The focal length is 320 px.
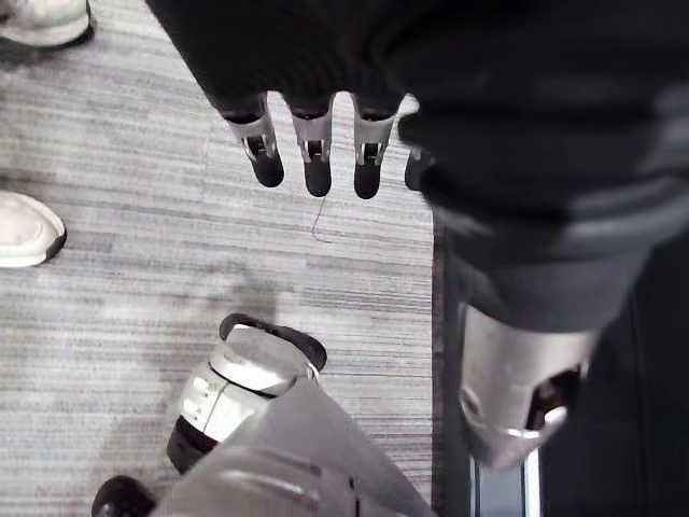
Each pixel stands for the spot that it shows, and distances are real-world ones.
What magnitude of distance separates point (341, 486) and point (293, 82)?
6.24 inches

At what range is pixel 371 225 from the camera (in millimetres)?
648

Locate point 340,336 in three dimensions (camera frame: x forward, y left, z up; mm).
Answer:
(588, 25, -123)

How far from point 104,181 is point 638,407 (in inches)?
38.58

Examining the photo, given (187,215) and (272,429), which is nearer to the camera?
(272,429)

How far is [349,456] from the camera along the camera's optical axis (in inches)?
6.54

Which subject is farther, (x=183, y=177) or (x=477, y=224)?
(x=183, y=177)

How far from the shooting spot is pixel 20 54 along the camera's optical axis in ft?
1.835

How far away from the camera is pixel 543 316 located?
0.075 meters

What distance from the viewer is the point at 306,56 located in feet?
0.236

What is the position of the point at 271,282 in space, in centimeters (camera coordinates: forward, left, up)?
(57.8, 14.7, -2.6)

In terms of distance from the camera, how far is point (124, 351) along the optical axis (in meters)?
0.504

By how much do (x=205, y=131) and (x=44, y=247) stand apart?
1.031ft

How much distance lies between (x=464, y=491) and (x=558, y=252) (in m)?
0.529

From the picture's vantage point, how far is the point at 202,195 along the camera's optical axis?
0.582 metres

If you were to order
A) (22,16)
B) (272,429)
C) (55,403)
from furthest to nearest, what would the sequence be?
(22,16) → (55,403) → (272,429)

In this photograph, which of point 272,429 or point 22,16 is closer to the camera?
point 272,429

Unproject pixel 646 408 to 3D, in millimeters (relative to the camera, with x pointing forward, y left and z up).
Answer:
(551, -496, -239)

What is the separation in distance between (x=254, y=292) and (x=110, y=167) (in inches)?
12.70

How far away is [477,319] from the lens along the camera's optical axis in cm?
8.5

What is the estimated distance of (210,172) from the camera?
1.946 ft

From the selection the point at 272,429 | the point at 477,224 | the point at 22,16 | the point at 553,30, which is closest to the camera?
the point at 553,30

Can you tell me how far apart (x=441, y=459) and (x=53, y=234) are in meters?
0.732
